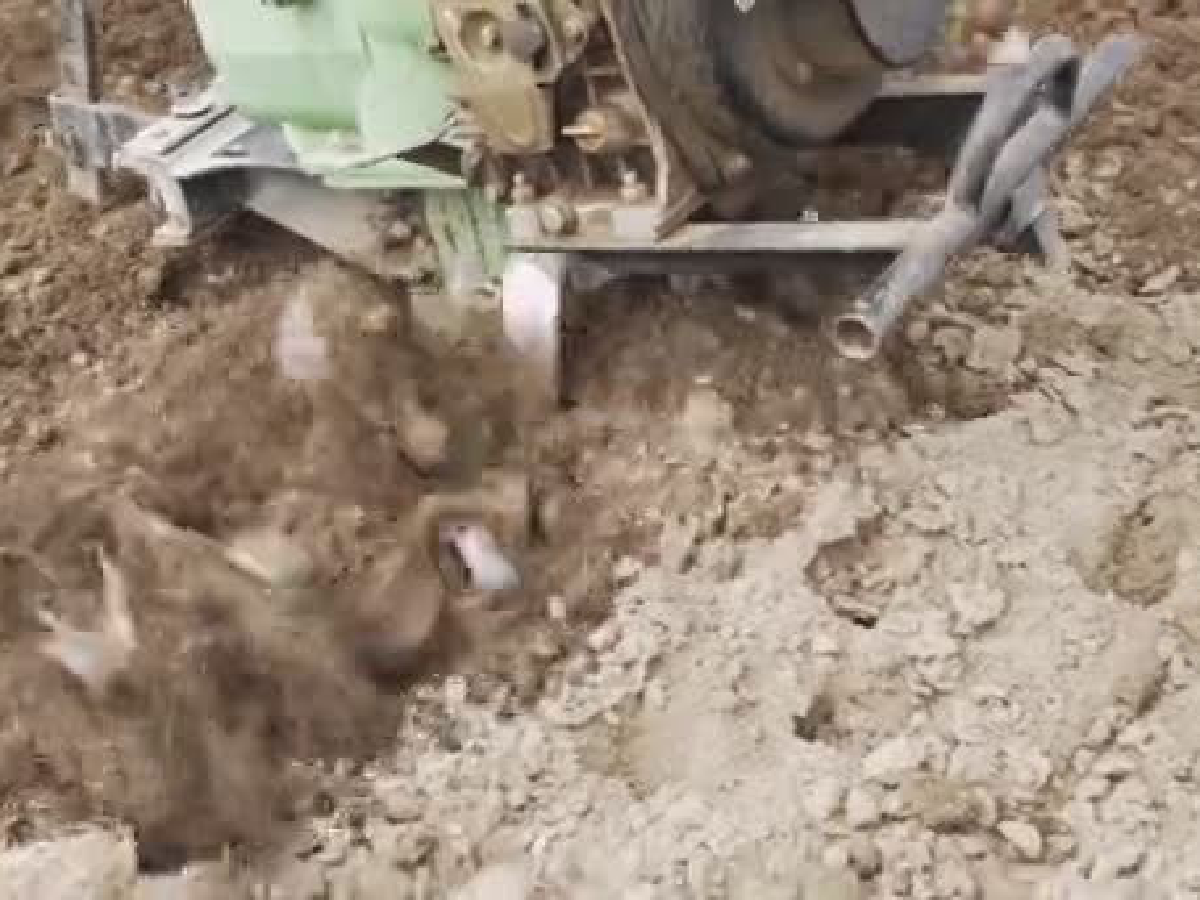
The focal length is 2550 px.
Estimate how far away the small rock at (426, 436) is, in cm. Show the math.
Edge pixels: (418, 402), (419, 470)
Physical size ≈ 8.3 cm
Size in pixels = √((419 − 418)² + (470 − 402)²) = 68 px
Distance = focal length × physical size ÷ size in pixels = 2550 × 8.3 ÷ 68 = 311.2 cm
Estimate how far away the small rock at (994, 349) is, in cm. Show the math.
Edge pixels: (968, 349), (1022, 349)
Physical size ≈ 6.7 cm
Size in pixels = 1022 − 968 = 54 px
Distance = focal length × physical size ÷ size in pixels = 2550 × 6.7 ÷ 54 = 316.4 cm
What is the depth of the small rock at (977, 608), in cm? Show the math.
Edge pixels: (949, 602), (1007, 602)
Physical size ≈ 6.4 cm
Size in pixels = 1007 − 949 = 58 px
Distance = focal length × physical size ÷ size in pixels = 2550 × 6.4 ÷ 58 = 281.4 cm
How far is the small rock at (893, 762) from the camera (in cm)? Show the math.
Edge pixels: (863, 777), (923, 741)
Physical size ≈ 7.4 cm
Size in pixels = √((923 − 863)² + (777 − 741)²) = 70 px
Distance = focal length × physical size ÷ size in pixels = 2550 × 7.4 ÷ 70 = 269.6 cm
